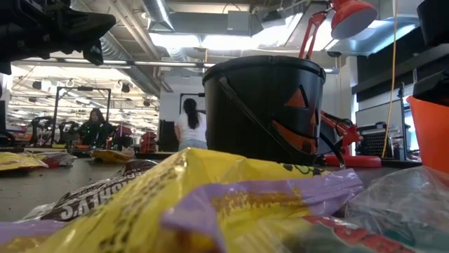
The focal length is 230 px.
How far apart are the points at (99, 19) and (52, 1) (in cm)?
9.1
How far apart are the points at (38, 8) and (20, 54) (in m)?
0.103
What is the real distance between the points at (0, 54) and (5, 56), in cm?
0.7
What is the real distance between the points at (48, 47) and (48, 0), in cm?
7.6
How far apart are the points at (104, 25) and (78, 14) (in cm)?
4.0
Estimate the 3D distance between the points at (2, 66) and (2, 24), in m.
0.067
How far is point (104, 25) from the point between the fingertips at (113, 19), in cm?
1.8
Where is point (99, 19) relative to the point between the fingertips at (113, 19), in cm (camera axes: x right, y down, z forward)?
-1.7, 0.4, -0.9
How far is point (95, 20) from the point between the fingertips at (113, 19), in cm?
2.7
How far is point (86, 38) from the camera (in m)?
0.386
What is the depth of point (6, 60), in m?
0.388
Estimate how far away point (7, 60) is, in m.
0.386
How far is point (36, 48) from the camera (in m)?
0.373
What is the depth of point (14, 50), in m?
0.370
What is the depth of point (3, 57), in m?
0.378
